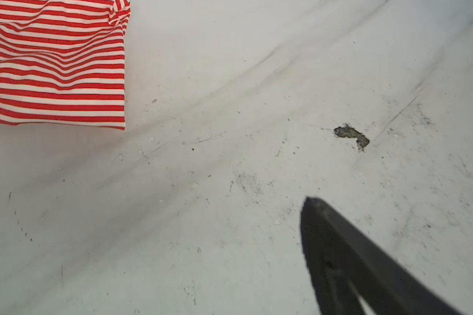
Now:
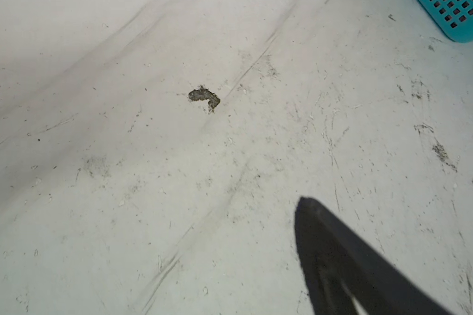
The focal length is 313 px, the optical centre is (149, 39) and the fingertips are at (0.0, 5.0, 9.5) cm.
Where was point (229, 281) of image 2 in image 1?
out of view
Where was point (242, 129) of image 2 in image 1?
[400, 174]
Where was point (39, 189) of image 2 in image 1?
[197, 193]
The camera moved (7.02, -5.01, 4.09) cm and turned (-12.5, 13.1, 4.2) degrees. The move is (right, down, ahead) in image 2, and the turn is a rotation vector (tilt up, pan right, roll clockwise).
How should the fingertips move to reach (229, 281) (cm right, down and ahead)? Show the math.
Match in image 1: out of view, so can't triangulate
Estimated depth: about 23.6 cm
Right of the camera: about 6.0 cm
Down from the camera: about 17.2 cm
From the fingertips = (right, down, depth) - fingertips = (6.0, 17.2, 23.6) - (0.0, 5.0, 9.5) = (6.0, 12.2, 14.1) cm
Between the fingers? no
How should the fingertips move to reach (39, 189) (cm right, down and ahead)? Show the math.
Match in image 1: (197, 193)
Lens distortion: small
Without the rotation = (197, 193) rotated by (12.5, -13.1, -4.2) degrees = (132, 113)
Shift in x = 132 - 39 = 93 px
Pixels from centre = 132 - 149 = -17 px
Depth = (focal length * move right - pixels from centre * move ahead) / shift = (313 * 7.02 - (-17) * 4.09) / 93 = (2197.26 - (-69.53)) / 93 = 2266.79 / 93 = 24.4 cm
Right of the camera: about -8.6 cm
Down from the camera: about 11.0 cm
From the fingertips = (right, down, depth) - fingertips = (-8.6, 11.0, 24.4) - (0.0, 5.0, 9.5) = (-8.6, 6.0, 14.9) cm
Between the fingers? no
